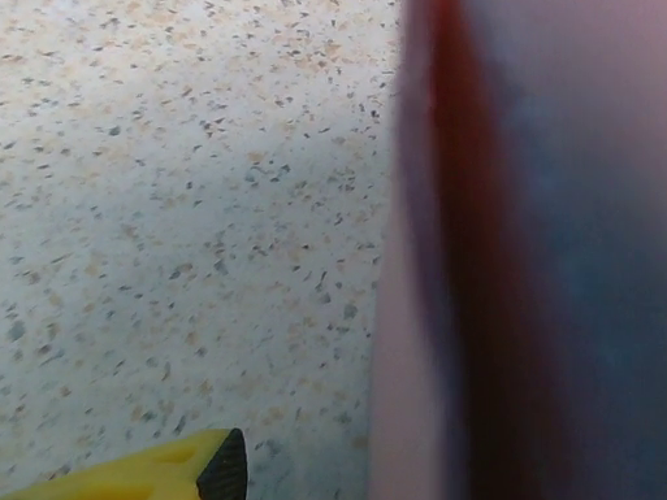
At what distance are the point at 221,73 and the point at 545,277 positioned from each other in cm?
11.2

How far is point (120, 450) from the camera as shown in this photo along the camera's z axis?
0.381ft

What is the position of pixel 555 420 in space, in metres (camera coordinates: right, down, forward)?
(0.048, 0.037, 0.107)

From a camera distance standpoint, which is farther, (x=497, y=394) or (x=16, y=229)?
(x=16, y=229)

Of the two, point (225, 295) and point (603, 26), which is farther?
point (603, 26)

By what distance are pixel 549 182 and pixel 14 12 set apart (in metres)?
0.181

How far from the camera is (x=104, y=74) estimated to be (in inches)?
6.36

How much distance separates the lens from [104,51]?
166mm

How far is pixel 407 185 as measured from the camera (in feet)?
0.457

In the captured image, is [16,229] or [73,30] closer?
[16,229]

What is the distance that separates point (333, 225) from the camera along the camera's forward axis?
136mm

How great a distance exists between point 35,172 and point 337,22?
10.2 centimetres

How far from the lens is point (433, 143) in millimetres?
145

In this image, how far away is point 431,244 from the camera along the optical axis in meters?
0.132

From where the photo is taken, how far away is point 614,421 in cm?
10.6

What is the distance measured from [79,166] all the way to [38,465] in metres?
0.081

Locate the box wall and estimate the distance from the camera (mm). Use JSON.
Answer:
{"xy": [577, 286], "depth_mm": 122}

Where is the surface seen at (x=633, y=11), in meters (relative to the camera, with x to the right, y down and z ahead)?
(0.094, -0.075, 0.158)
